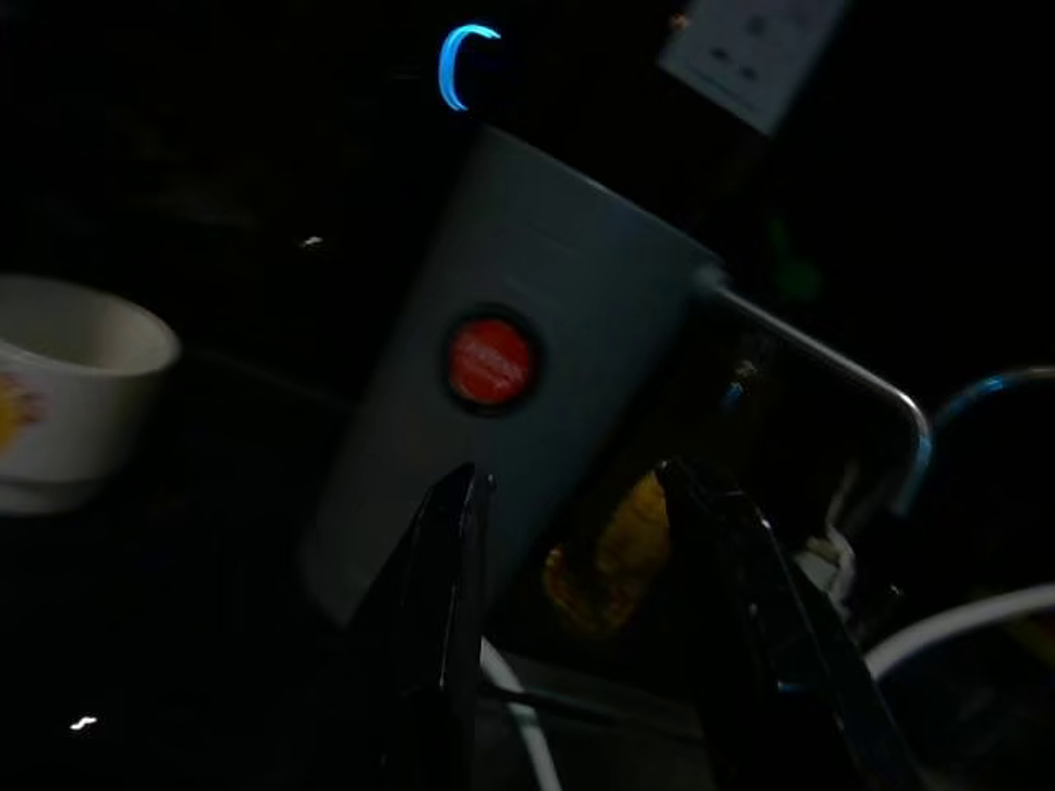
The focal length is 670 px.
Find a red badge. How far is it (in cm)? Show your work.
Pixel: (495, 356)
Edges: (492, 318), (492, 406)
Apparent span = 406 - 318 = 88 px
Real span ≈ 3.4 cm
Distance = focal length × real span / apparent span = 670 × 3.4 / 88 = 25.9 cm
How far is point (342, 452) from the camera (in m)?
0.31
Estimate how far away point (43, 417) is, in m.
0.27
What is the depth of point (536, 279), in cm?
25.1
